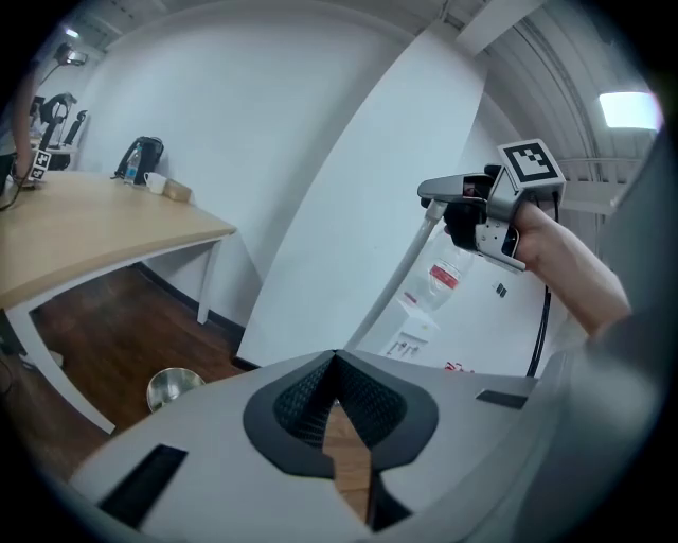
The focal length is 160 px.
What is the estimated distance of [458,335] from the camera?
1241 mm

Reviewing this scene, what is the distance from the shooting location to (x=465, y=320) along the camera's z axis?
1199 millimetres

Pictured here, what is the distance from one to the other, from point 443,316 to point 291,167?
153.2 centimetres

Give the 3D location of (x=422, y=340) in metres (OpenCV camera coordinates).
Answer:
(0.508, 0.438, 0.822)

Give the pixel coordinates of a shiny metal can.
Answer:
(176,387)

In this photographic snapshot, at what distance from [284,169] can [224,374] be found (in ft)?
4.08

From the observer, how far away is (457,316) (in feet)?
3.84

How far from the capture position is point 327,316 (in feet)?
2.53

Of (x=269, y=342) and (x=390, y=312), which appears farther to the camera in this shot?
(x=390, y=312)

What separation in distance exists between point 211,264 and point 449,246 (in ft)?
4.54

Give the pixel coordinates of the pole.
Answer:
(399,275)

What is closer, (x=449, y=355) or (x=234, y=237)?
(x=234, y=237)

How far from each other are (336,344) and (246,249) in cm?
75.8

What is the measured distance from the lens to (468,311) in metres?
1.17

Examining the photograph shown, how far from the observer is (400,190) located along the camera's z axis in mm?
628

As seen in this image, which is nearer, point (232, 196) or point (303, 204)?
point (303, 204)

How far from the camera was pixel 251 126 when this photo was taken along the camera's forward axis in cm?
68.4

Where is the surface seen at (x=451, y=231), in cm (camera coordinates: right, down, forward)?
(18.1, -5.4, 21.4)

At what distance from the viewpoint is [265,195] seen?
809 mm
